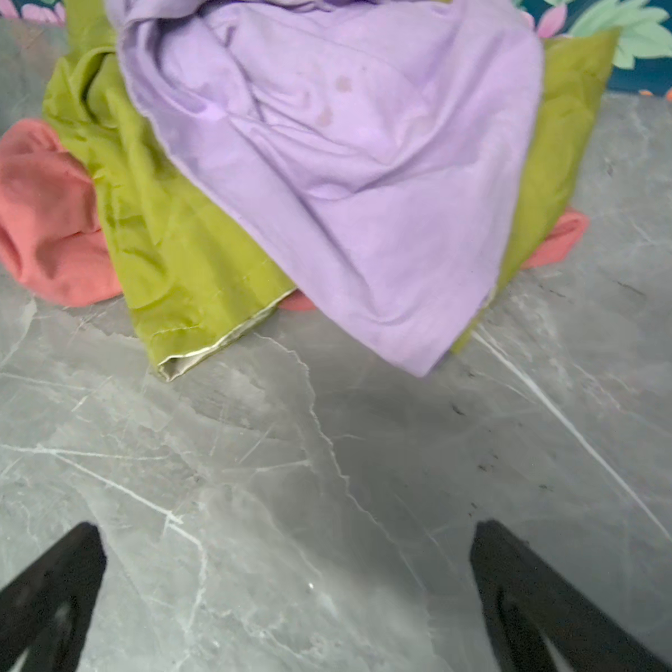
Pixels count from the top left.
Along the horizontal axis, is the gripper to the left of the salmon-pink cloth near 37,222? no
Keeping the gripper fixed, does the olive-green cloth near 177,244 need to slide rightward to come in line with it? yes
In this image, would the lilac-purple cloth near 351,163 be right or left of the olive-green cloth near 177,244? right
